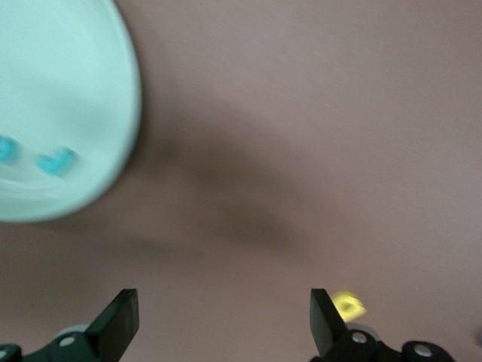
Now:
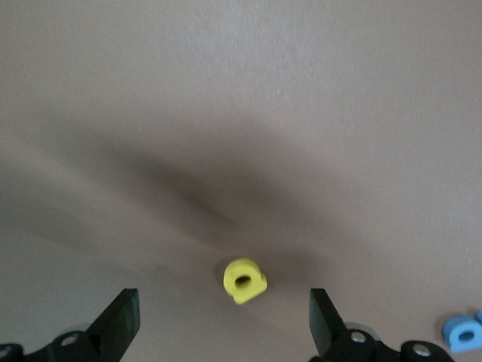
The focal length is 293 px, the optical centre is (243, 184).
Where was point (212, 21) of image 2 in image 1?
[344, 142]
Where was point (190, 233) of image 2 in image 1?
[312, 274]
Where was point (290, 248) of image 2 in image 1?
[379, 283]
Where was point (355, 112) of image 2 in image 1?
[433, 196]
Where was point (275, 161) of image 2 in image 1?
[375, 228]
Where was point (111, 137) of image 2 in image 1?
[266, 214]
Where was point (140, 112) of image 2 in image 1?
[289, 199]
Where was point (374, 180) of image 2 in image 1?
[442, 239]
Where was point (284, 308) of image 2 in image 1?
[370, 322]
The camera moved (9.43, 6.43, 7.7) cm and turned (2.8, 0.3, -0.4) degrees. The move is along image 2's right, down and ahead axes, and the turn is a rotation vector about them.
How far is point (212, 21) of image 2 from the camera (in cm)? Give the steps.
Match in image 1: (344, 142)
Lens distortion: small
Without the rotation = (344, 142) rotated by (-2.8, -0.3, 0.4) degrees = (342, 157)
Parallax in y = 157 - 21 = 136 px
Pixels from centre = 157 - 184 = -27 px
Depth = (focal length × move down - pixels from centre × move ahead) / parallax = (293 × 6.43 - (-27) × 7.7) / 136 = (1883.99 - (-207.9)) / 136 = 2091.89 / 136 = 15.4 cm
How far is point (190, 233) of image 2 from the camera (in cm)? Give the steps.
Match in image 1: (312, 274)
Lens distortion: small
Without the rotation = (312, 274) rotated by (-2.8, -0.3, 0.4) degrees = (311, 290)
Parallax in x = 311 - 190 = 121 px
Pixels from centre = 311 - 243 = 68 px
Depth = (focal length × move right - pixels from centre × move ahead) / parallax = (293 × 9.43 - 68 × 7.7) / 121 = (2762.99 - 523.6) / 121 = 2239.39 / 121 = 18.5 cm
